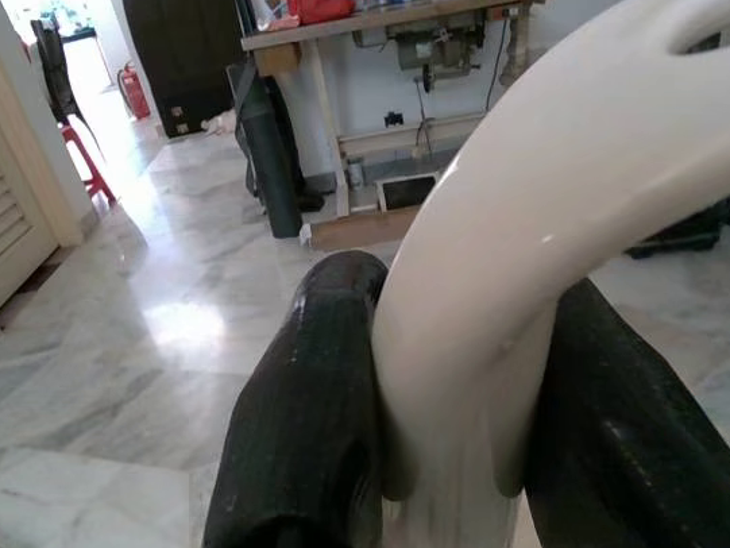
Looking at point <78, 510> and point <651, 228>, the one further back is point <78, 510>.
Between point <481, 473> and point <76, 518>, the more distant from the lens is point <76, 518>.
The straight-line distance between point <481, 473> and point <78, 510> is 1.269 m.
The direct distance between point <669, 124> and point <76, 518> works out to 1.290 m.
As the crow flies, point <73, 510> to point <651, 228> is 1.300 m.
The scene depth at point <146, 544> is 1.005 m.
Given point <73, 510> and point <669, 124>, the farther one from the lens is point <73, 510>.
